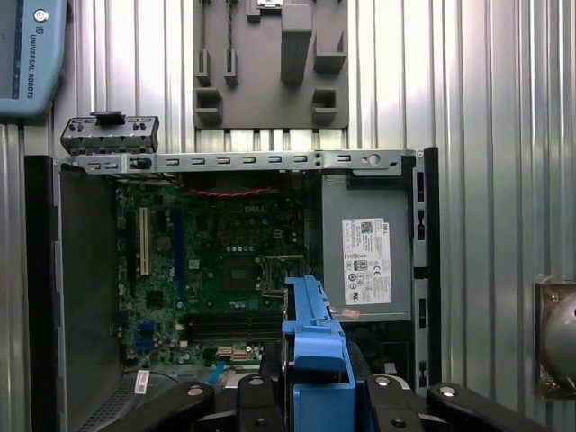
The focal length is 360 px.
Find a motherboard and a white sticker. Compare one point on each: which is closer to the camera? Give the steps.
Motherboard: pixel (207, 261), depth: about 46.3 cm
White sticker: pixel (366, 236), depth: about 32.4 cm
Compare the depths: 32.4 < 46.3
Answer: white sticker
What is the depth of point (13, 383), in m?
0.48
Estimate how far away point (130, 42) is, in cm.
47.9
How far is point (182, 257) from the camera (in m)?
0.46
